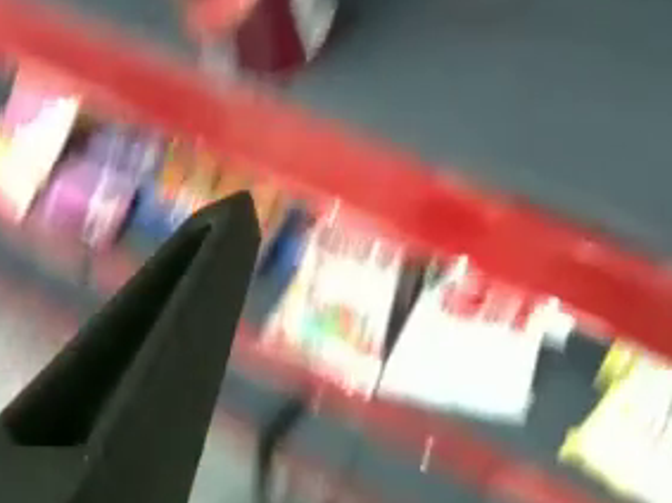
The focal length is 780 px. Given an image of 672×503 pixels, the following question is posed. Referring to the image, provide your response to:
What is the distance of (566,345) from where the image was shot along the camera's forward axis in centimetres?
69.7

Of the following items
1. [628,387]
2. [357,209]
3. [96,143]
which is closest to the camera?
[357,209]

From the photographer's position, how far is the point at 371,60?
1.156 ft

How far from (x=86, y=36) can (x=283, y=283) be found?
423 millimetres

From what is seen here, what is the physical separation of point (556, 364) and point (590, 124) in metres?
0.425

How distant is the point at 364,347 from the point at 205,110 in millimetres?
401

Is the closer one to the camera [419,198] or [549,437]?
[419,198]

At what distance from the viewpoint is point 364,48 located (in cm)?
35.8

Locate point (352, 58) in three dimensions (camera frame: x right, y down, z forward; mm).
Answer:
(9, -86, 355)

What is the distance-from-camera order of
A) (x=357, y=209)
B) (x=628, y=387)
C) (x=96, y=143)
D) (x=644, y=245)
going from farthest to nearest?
(x=96, y=143) > (x=628, y=387) > (x=357, y=209) > (x=644, y=245)

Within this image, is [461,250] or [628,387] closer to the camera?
[461,250]

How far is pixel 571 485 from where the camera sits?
2.115 feet

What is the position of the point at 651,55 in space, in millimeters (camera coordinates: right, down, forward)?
(138, -85, 323)

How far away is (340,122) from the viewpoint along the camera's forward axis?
0.335 metres

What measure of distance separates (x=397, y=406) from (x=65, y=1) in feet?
1.450

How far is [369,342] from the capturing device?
0.738m

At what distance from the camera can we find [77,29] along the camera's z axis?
1.362 ft

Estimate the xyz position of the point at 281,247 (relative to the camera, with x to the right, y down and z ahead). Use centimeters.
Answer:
(-4.9, -0.2, 81.6)

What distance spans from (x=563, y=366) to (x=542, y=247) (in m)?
0.433

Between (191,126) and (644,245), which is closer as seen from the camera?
(644,245)

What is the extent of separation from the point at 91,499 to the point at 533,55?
0.298m

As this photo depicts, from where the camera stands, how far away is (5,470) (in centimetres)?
8.5

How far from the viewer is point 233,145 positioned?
379 millimetres
